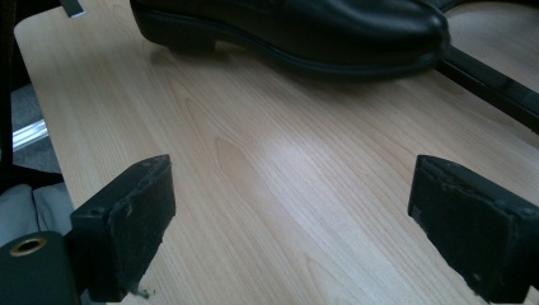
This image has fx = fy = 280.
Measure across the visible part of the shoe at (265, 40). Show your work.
Actual size ≈ 27.6 cm
Edge pixels: (149, 40), (448, 40)
Size in pixels = 448 − 149 = 299 px
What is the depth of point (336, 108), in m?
0.264
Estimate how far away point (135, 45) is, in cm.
32.5
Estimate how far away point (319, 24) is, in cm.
21.3
